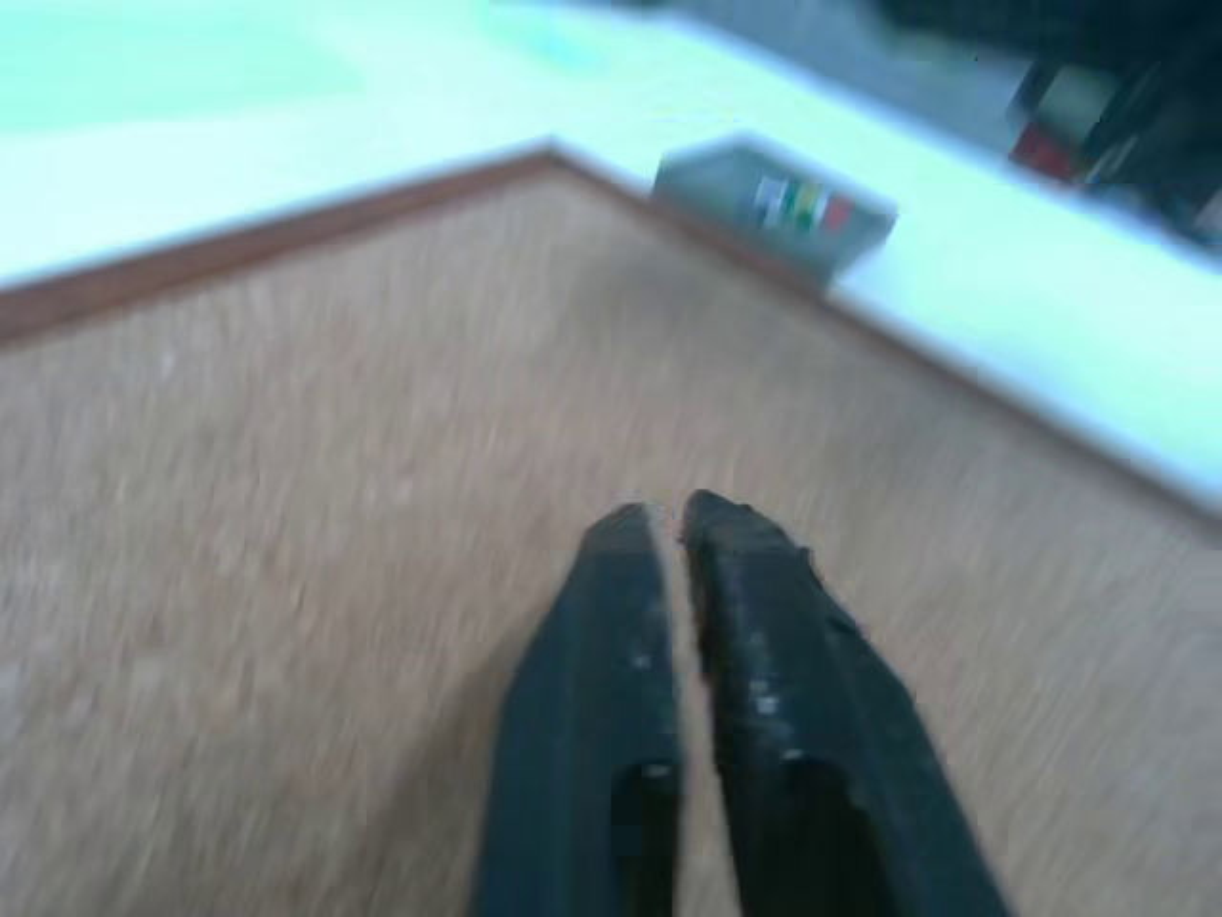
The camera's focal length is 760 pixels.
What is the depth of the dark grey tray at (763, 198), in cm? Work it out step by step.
Real size ≈ 9.6 cm
Edges: (677, 155), (868, 251)
Size in pixels = √((868 - 677)² + (251 - 155)²) = 214 px
Depth = focal length · real size / size in pixels = 760 · 9.6 / 214 = 34.1 cm
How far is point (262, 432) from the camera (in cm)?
15.3
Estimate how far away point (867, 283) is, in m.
0.31
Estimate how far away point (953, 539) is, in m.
0.19
